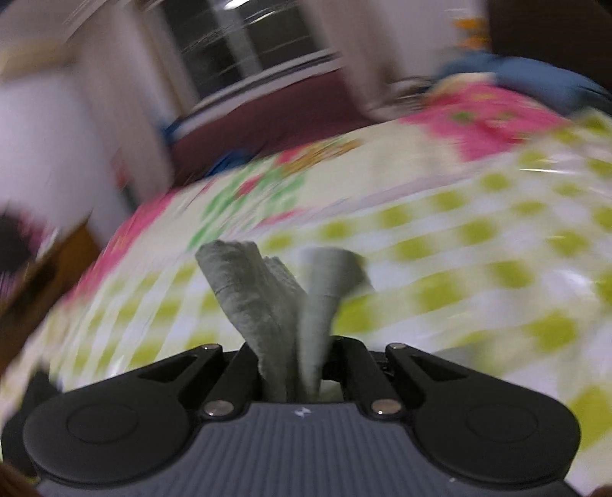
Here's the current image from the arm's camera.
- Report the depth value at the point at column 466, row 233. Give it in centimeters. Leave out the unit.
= 38.3
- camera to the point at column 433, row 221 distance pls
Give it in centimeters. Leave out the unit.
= 43.7
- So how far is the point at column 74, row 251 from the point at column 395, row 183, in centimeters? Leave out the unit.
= 158.9
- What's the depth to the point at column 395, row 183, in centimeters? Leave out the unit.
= 56.7
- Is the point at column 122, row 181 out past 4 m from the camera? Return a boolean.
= false
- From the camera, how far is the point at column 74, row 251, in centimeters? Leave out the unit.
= 120.0
